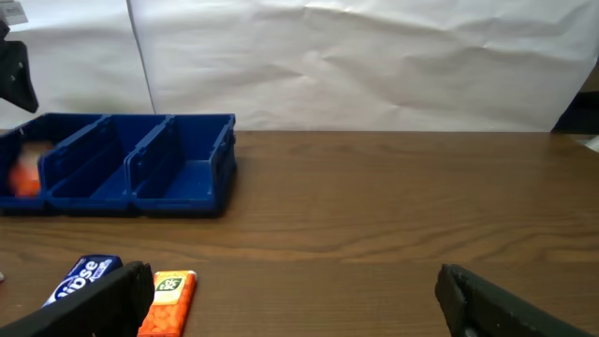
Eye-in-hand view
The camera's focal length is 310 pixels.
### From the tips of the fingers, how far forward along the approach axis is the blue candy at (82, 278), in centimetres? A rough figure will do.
about 11 centimetres

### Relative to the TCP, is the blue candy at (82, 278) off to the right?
nope

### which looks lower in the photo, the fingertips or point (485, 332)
point (485, 332)

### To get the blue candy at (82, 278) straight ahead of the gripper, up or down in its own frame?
down

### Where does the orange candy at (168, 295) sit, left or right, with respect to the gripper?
left

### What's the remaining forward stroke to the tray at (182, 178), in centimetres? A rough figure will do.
about 32 centimetres

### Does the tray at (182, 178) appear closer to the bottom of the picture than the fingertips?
nope

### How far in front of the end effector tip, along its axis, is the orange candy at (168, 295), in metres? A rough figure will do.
about 0.10 metres

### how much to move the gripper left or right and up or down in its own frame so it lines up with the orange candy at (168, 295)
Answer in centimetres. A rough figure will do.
left: 11 centimetres, down: 14 centimetres

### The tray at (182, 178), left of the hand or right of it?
left

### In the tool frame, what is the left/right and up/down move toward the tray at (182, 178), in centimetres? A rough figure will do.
left: 18 centimetres, down: 15 centimetres

